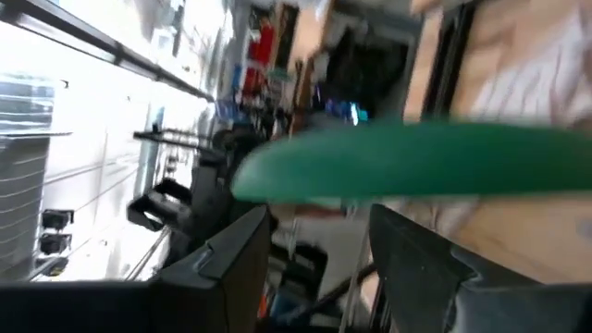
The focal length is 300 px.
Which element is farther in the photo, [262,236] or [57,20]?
[57,20]

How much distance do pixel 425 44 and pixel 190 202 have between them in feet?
2.33

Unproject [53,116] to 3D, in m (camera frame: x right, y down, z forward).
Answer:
(-1.913, -0.391, 2.353)

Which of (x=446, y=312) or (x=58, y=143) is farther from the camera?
(x=58, y=143)

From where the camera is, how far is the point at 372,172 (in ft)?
0.32

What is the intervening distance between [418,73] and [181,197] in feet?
2.21

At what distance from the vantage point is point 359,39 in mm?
2370

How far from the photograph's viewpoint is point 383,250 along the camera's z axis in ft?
0.30

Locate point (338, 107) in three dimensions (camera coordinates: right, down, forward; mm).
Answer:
(375, -509, 2652)

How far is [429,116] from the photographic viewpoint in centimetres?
66.4

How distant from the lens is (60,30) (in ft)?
6.28

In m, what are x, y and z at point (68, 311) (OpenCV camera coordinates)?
(-0.026, 0.017, 0.035)

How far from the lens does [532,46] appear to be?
1.489ft

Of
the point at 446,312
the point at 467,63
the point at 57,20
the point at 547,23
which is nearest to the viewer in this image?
the point at 446,312

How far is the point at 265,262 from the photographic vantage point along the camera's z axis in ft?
0.31

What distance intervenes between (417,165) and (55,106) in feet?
9.92

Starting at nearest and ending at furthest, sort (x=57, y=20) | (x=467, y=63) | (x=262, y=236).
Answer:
(x=262, y=236), (x=467, y=63), (x=57, y=20)

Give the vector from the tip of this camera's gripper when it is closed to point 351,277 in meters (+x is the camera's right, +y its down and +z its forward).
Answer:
(0.110, 0.223, 0.542)

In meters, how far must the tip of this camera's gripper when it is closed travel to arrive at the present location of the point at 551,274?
0.42

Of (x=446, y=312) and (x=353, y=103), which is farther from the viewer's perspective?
(x=353, y=103)

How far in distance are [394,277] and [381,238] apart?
0.041 feet

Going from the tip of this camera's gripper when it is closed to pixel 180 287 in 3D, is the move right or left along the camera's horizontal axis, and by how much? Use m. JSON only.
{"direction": "left", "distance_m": 0.026}

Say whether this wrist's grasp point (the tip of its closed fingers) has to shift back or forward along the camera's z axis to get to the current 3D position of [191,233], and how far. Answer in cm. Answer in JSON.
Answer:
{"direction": "forward", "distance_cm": 14.4}

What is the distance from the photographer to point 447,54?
64.0cm

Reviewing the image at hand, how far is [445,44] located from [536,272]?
0.48 meters

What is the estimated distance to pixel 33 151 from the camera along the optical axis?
2.24 metres
